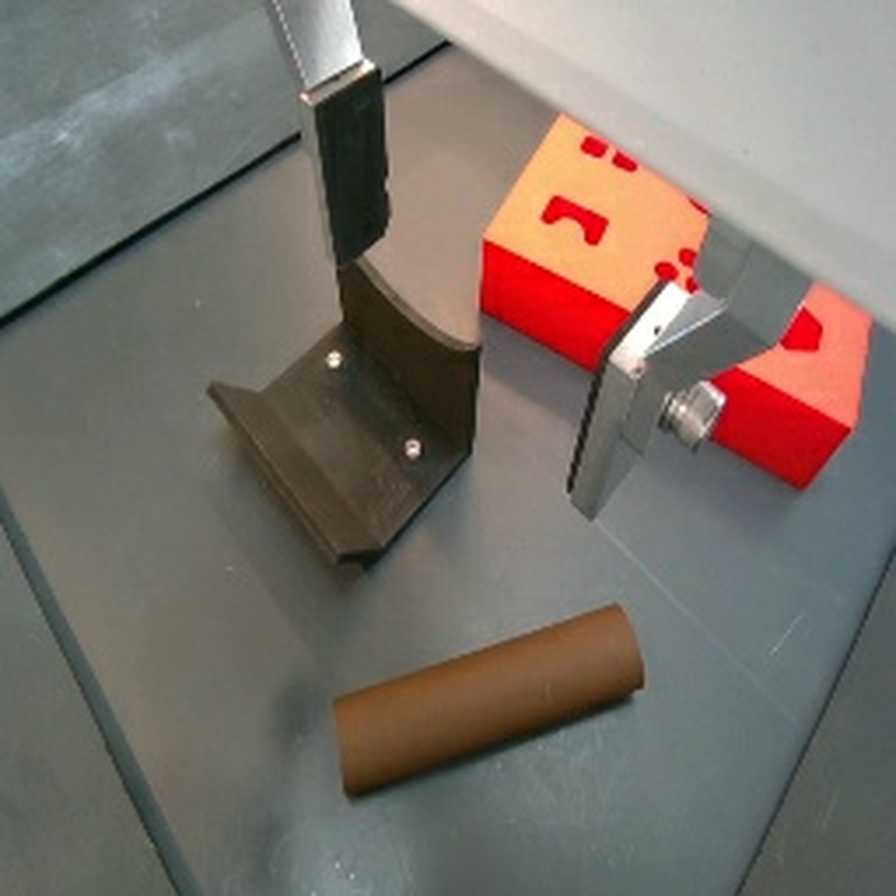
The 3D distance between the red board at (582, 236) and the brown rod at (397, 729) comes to 10.1 inches.
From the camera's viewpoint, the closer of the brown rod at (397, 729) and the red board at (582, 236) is the brown rod.
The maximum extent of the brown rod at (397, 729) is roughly 5.8 inches.
